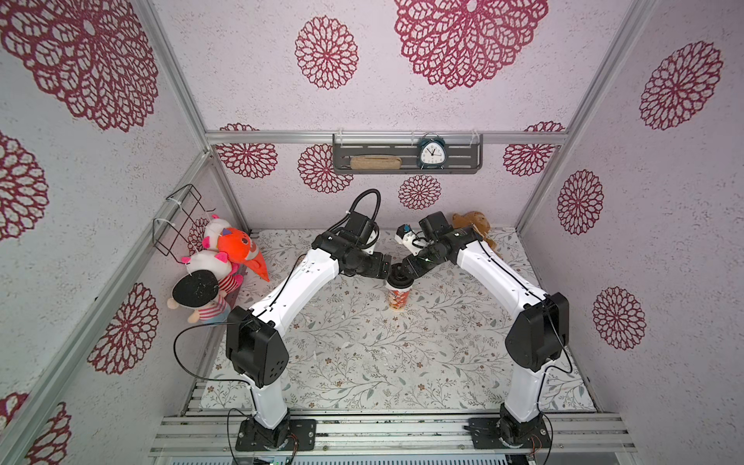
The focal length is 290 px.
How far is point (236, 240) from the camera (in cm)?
91.3
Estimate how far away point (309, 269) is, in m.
0.541
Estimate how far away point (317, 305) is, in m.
1.012
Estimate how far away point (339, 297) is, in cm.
102.9
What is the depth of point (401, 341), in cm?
92.7
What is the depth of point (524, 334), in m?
0.499
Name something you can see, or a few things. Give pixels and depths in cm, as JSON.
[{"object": "pink striped pig plush", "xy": [233, 282], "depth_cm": 96.9}, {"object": "tan pouch on shelf", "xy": [362, 162], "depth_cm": 89.9}, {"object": "teal alarm clock on shelf", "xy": [432, 150], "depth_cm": 91.4}]
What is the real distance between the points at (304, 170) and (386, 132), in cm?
33.1
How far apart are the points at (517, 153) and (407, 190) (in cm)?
40.3
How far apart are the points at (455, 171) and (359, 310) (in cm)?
57.0
